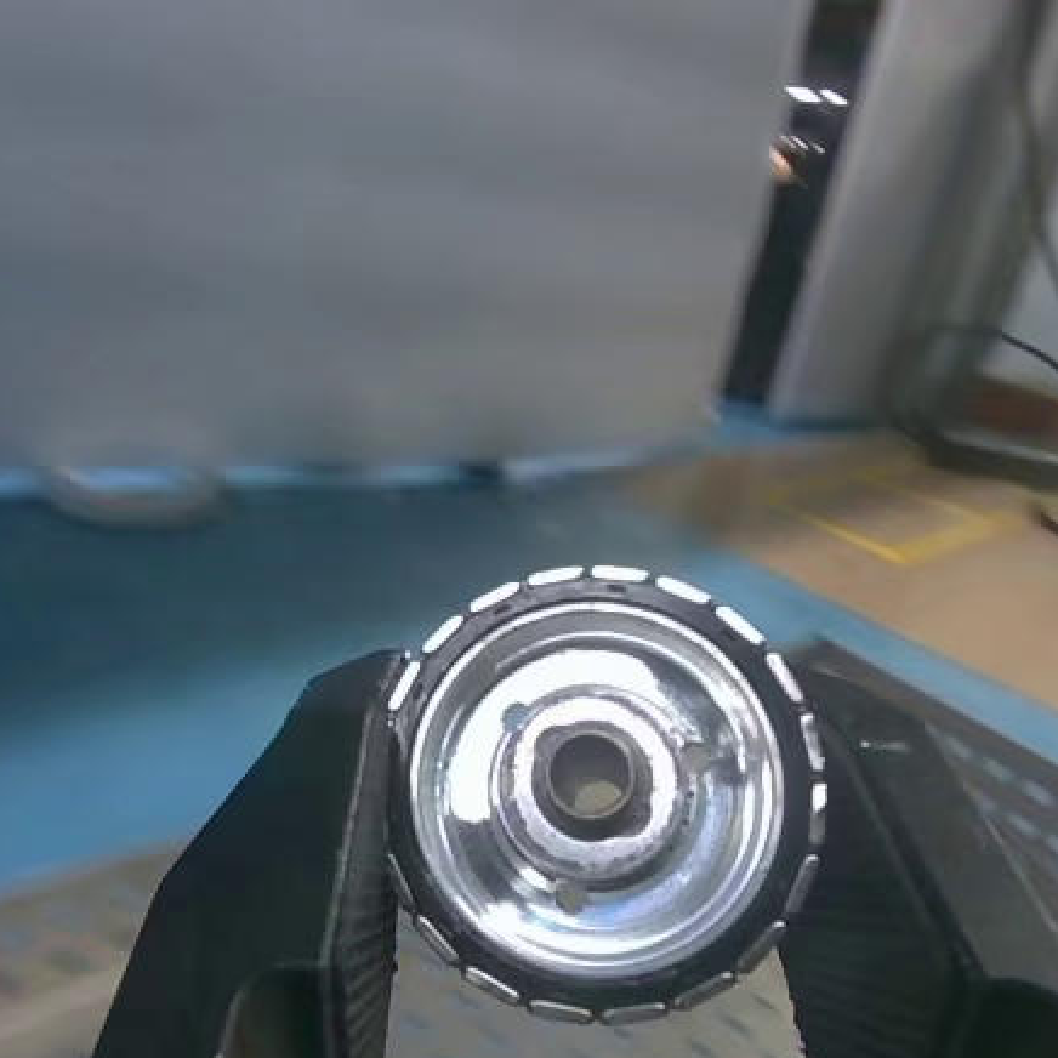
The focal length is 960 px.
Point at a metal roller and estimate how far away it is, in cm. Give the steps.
Location: (607, 801)
Edge pixels: (605, 566), (611, 1022)
Size in the image = sqrt((611 - 605)^2 + (1022 - 566)^2) = 456 px
Actual size: about 3.9 cm
Distance from the camera = focal length * actual size / size in the image = 960 * 3.9 / 456 = 8.2 cm
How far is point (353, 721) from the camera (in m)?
0.083
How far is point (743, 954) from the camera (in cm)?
7.8
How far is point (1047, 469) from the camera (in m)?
0.820
